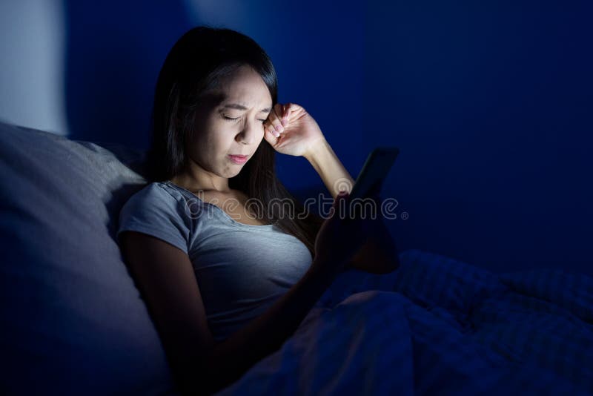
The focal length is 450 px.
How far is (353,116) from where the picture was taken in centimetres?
207

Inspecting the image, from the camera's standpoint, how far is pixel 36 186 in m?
0.71

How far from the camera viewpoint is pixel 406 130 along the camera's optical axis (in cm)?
196

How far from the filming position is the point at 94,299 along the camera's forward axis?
681 mm

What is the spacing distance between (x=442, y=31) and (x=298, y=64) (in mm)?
608

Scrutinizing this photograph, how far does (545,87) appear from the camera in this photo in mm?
1566

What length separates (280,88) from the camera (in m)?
1.67

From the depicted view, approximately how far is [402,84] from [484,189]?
57 cm

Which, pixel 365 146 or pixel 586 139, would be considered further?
pixel 365 146

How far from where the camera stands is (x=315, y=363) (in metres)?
0.63

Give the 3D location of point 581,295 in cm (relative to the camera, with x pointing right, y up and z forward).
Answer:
(67, -23, 105)

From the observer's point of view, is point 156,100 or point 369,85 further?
point 369,85

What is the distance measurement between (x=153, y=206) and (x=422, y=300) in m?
0.71

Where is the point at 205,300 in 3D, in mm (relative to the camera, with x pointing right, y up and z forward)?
(-178, -201, 878)

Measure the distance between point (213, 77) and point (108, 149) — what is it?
0.29 meters

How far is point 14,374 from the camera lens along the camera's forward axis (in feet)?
1.90

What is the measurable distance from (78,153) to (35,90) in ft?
0.72

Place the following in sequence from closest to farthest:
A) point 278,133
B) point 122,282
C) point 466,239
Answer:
1. point 122,282
2. point 278,133
3. point 466,239

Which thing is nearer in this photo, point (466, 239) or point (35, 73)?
point (35, 73)

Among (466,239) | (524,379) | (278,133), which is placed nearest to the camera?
(524,379)

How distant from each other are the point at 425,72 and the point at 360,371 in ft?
5.11

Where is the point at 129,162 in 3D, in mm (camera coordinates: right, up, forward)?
(-383, 81, 1026)

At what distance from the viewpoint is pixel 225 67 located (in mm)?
1005
